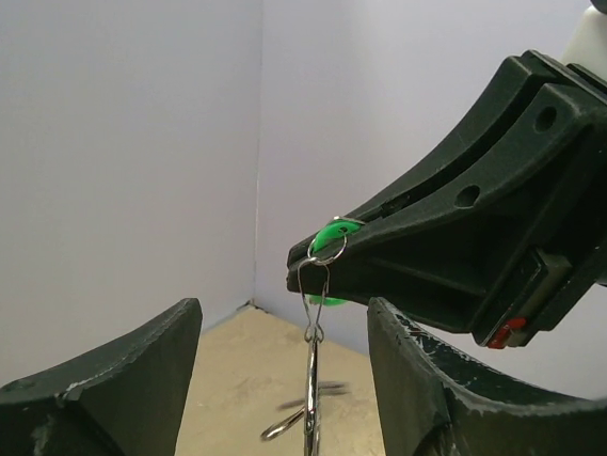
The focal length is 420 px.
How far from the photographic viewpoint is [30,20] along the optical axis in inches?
19.86

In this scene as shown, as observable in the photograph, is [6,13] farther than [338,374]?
No

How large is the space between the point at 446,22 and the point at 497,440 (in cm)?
69.6

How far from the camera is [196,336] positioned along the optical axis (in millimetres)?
139

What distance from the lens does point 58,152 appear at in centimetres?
56.4

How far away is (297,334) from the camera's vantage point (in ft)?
2.805

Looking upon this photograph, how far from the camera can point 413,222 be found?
0.151 m

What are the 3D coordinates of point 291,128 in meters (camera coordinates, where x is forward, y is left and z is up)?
(0.839, 0.024, 0.199)

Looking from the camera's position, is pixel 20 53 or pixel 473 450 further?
pixel 20 53

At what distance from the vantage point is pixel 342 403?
67.5 cm

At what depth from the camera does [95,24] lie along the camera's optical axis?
1.857 ft

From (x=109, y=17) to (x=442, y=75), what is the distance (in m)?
0.494

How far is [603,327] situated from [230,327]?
65.2 cm

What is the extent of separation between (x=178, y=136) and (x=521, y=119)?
66.1 cm

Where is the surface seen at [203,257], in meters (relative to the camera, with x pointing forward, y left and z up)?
(0.835, 0.201, -0.060)

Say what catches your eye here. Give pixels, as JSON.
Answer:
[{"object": "keyring", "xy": [313, 311]}]

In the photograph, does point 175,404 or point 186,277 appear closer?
point 175,404

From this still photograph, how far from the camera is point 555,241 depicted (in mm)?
148
